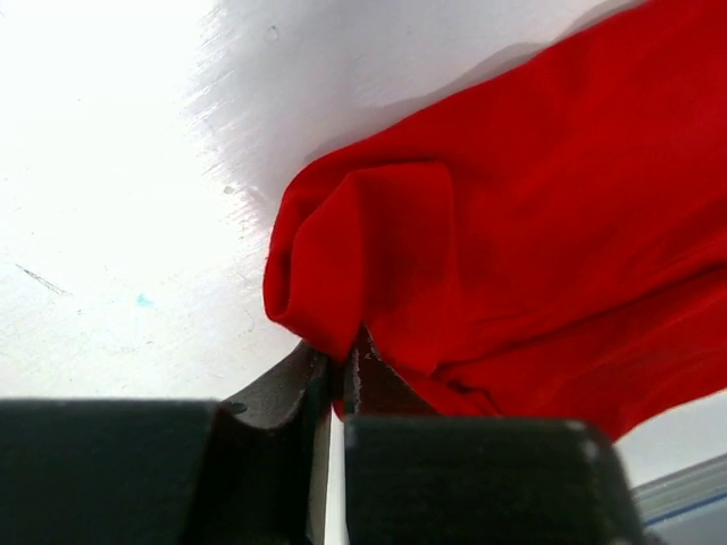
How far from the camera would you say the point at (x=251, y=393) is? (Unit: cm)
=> That's 8.5 cm.
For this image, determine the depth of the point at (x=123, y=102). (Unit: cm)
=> The point at (x=123, y=102) sits about 12.4 cm away.
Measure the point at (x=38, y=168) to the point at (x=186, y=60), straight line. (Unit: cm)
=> Estimated: 5.7 cm.
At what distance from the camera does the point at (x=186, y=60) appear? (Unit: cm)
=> 12.0 cm, roughly.
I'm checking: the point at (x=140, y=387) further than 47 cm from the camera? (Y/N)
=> N
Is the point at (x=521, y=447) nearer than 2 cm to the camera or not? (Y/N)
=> N
